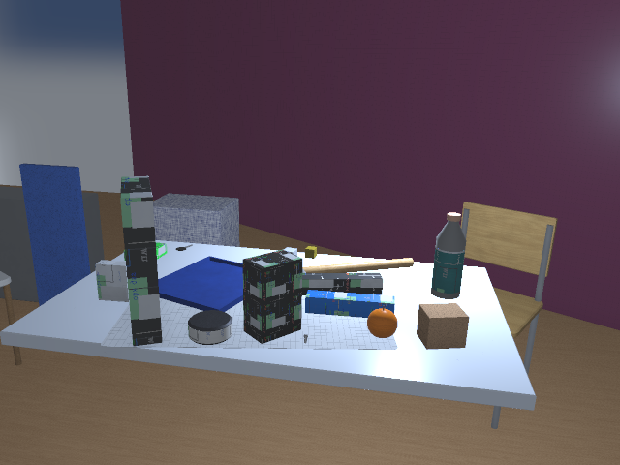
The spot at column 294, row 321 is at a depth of 3 ft.
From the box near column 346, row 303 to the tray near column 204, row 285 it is 1 ft.
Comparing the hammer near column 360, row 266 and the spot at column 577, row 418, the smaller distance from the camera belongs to the hammer near column 360, row 266.
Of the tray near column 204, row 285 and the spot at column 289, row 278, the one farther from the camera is the tray near column 204, row 285.
